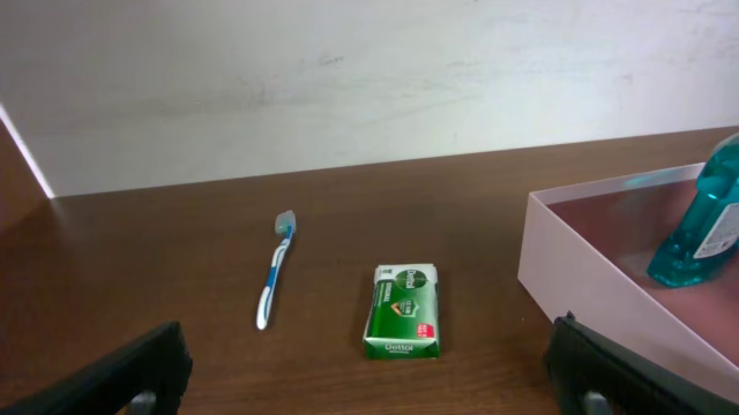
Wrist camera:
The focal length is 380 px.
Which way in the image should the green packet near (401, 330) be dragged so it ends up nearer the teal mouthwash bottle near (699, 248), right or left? Right
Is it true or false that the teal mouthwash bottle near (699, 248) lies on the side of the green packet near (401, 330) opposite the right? False
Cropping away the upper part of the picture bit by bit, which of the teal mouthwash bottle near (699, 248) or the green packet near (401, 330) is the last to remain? The green packet
